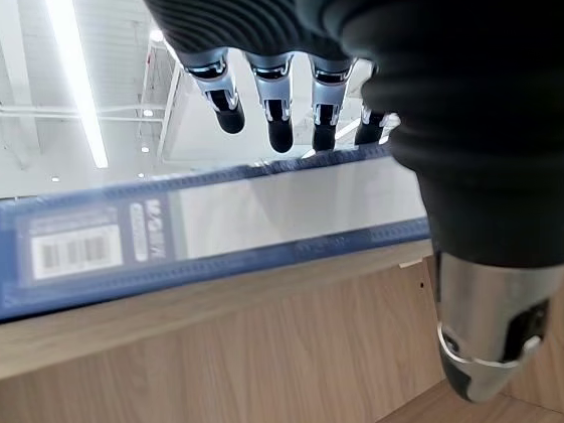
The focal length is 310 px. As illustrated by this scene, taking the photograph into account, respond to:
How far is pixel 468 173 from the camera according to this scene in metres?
0.060

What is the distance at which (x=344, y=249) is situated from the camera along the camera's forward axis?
4.94 inches

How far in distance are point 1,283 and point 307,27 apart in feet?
0.412

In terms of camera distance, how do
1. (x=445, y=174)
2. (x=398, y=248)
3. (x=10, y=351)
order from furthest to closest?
(x=398, y=248) → (x=10, y=351) → (x=445, y=174)

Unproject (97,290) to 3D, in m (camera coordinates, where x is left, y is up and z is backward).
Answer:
(0.064, -0.028, -0.113)

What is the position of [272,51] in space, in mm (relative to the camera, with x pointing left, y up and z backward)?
(3, 49, -99)

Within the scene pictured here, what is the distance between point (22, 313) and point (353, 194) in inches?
4.80

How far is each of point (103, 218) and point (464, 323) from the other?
123 millimetres

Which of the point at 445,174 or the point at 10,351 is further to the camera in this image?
the point at 10,351

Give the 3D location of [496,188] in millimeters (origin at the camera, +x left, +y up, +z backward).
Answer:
(-42, 4, -59)

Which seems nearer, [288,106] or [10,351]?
[10,351]

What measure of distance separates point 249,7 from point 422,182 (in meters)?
0.059

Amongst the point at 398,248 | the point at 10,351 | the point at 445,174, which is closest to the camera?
the point at 445,174

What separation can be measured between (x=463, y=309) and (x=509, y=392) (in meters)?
0.649

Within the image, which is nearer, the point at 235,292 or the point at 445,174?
the point at 445,174

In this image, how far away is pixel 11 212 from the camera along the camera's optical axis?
0.390 ft

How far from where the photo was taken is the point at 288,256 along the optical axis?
12.2cm

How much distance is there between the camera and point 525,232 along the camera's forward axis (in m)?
0.061

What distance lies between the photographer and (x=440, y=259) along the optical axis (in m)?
0.073

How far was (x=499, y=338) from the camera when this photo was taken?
6.8cm

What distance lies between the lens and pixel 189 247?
119 millimetres

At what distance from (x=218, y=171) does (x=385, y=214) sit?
0.233 ft

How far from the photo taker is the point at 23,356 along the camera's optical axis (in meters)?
0.101
